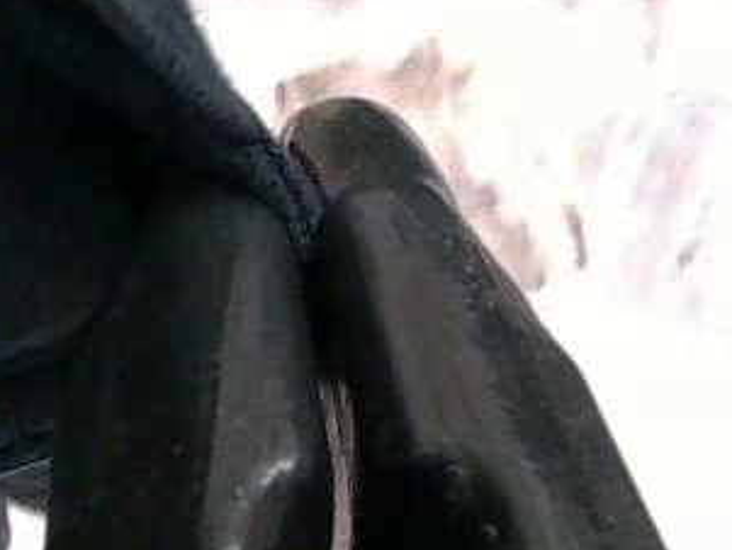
Measured in 3D, the distance from the hem at column 232, row 147 to pixel column 631, row 15 is 1124 mm.
Measured in 3D, the distance from pixel column 487, row 176 to pixel column 446, row 79 is 115 mm.
Measured in 3D, the distance from pixel column 516, row 54 to pixel column 13, row 222 is 1006 mm.
